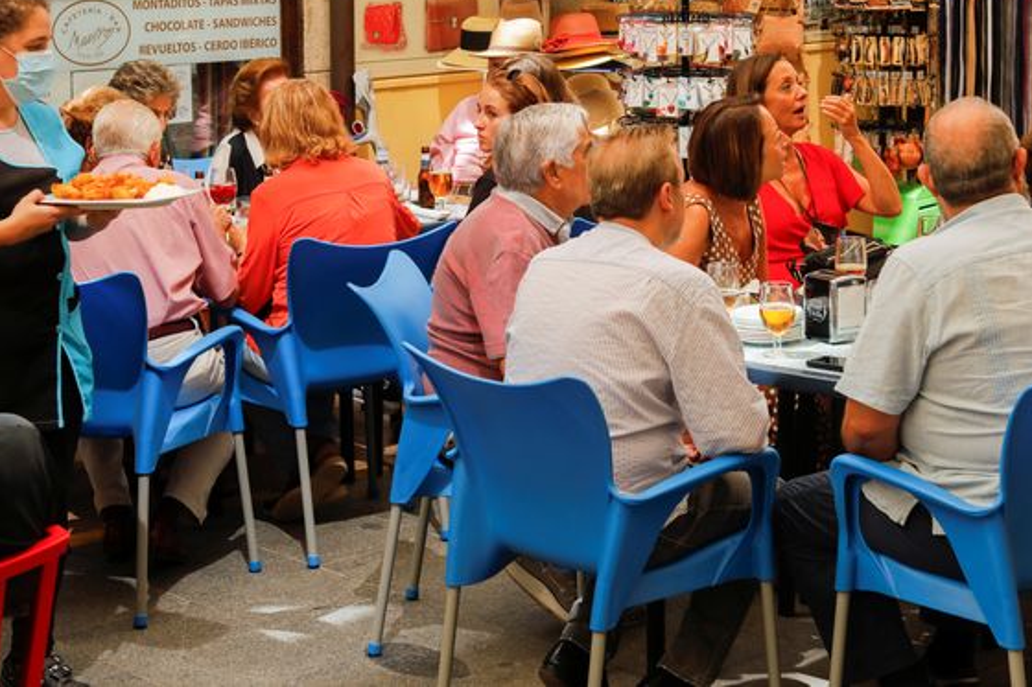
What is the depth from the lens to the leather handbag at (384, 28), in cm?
926.6
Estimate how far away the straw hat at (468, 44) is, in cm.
925.0
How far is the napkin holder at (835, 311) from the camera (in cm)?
489.8
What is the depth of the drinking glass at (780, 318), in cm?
486.7
